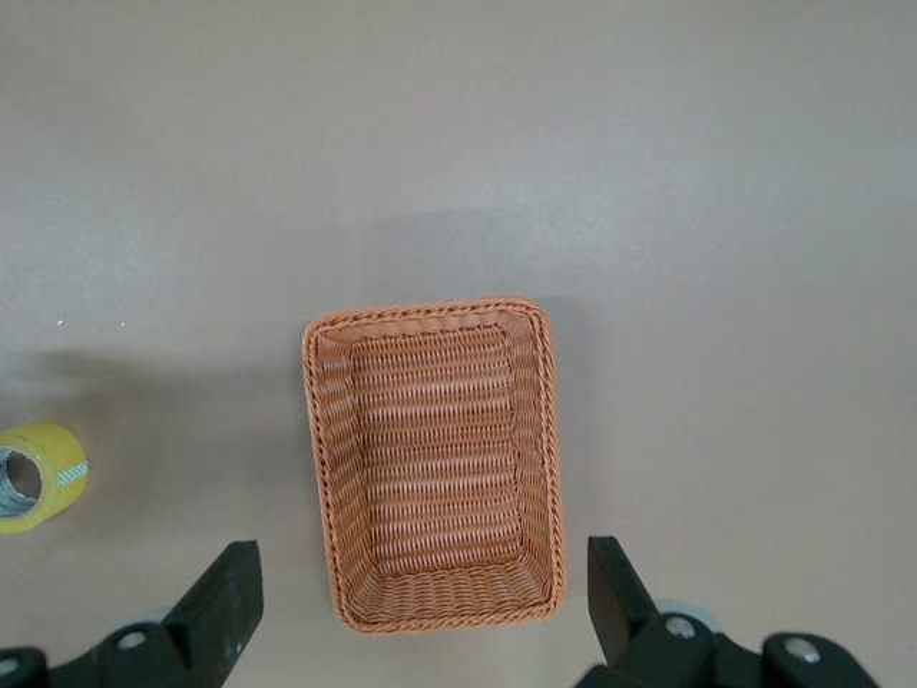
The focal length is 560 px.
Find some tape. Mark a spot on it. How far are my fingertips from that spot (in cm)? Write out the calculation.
Where the fingertips would meet: at (425, 548), depth: about 16.4 cm
Tape: at (46, 450), depth: about 57.3 cm
Ahead = object depth - fingertip depth = 57.3 - 16.4 = 40.9 cm
Right of the fingertips: about -42.2 cm
Down from the fingertips: about 4.9 cm
Straight-line distance = sqrt(ahead^2 + right^2 + down^2) = sqrt(40.9^2 + (-42.2)^2 + 4.9^2) = 59.0 cm
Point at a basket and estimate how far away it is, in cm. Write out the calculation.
Location: (431, 394)
Edge pixels: (423, 305), (452, 626)
Apparent size = sqrt((452 - 423)^2 + (626 - 305)^2) = 322 px
Real size: about 33.3 cm
Distance from the camera = focal length * real size / apparent size = 560 * 33.3 / 322 = 57.9 cm
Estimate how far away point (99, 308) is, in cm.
59.9
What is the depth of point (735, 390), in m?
0.606
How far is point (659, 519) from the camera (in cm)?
62.4
